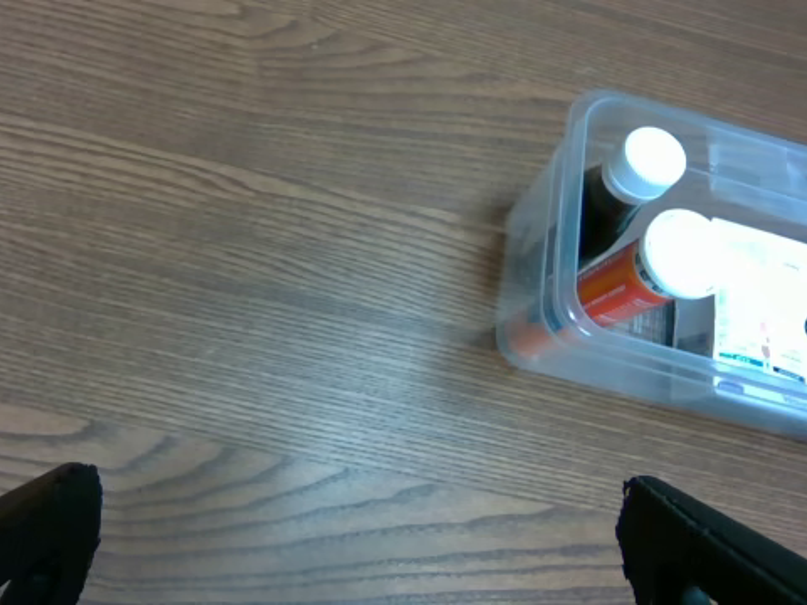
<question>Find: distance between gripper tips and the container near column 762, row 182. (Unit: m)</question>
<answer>Roughly 0.323 m.</answer>
